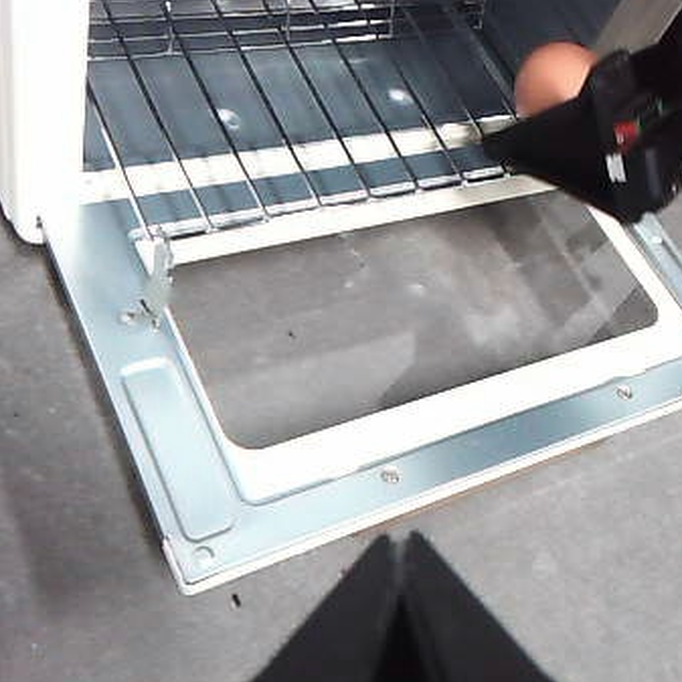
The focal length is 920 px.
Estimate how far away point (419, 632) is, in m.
0.093
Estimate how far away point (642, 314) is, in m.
0.494
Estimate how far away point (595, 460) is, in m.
0.431
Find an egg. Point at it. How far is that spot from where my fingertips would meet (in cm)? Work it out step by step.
Where the fingertips would meet: at (409, 557), depth ≈ 12.3 cm
Egg: at (555, 71), depth ≈ 42.8 cm
Ahead = object depth - fingertip depth = 42.8 - 12.3 = 30.5 cm
Right of the fingertips ≈ 7.1 cm
Down from the fingertips ≈ -15.3 cm
Distance = sqrt(ahead^2 + right^2 + down^2) = sqrt(30.5^2 + 7.1^2 + (-15.3)^2) = 34.9 cm
